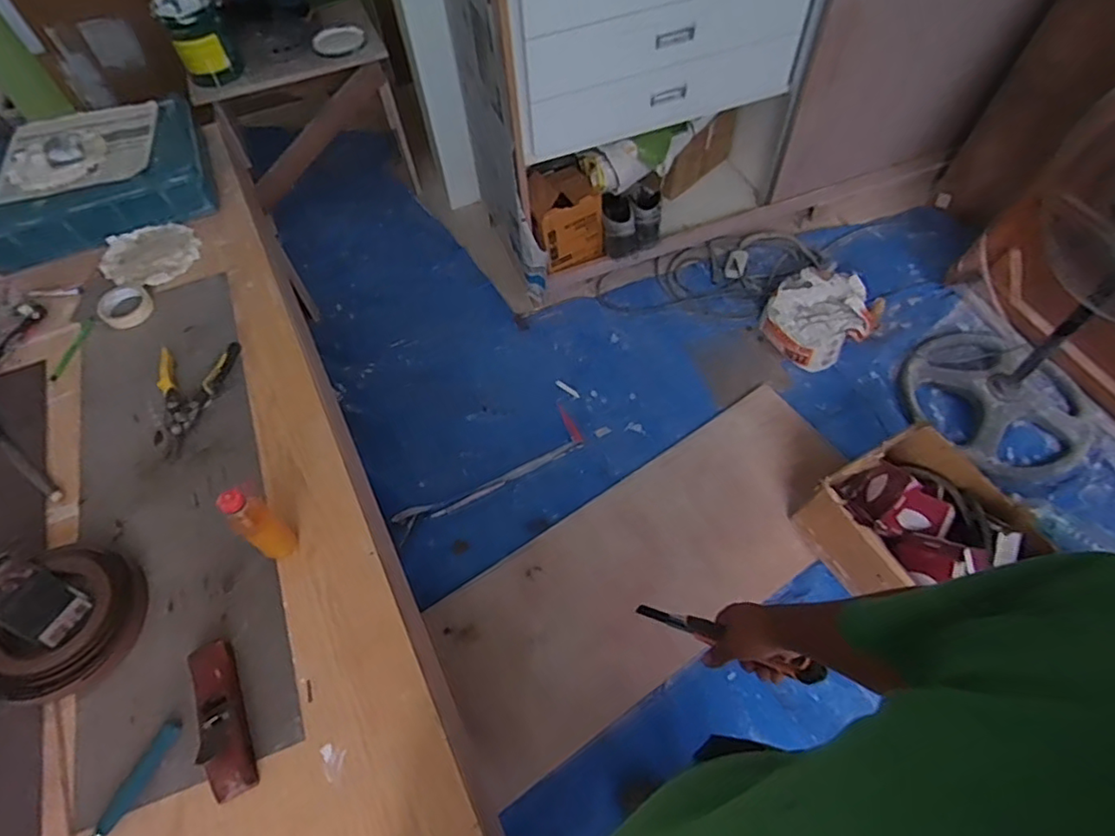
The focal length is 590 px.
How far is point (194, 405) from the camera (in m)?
1.053
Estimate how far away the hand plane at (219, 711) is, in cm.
78.0
